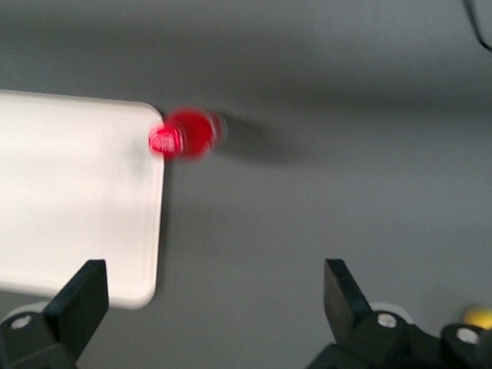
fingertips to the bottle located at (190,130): 18.3 cm
